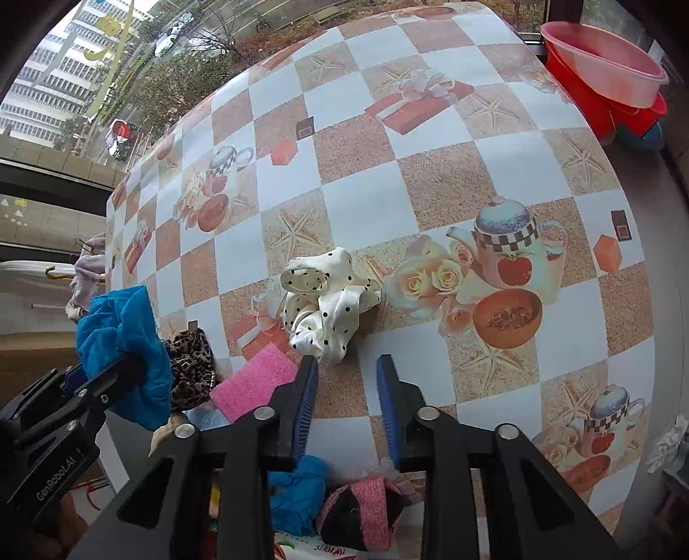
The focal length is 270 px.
How is the white polka-dot scrunchie positioned relative to the camera? Give its x, y, z in inches, where the axes are x right, y down, z forward. Answer: (-0.5, 0.2, 6.0)
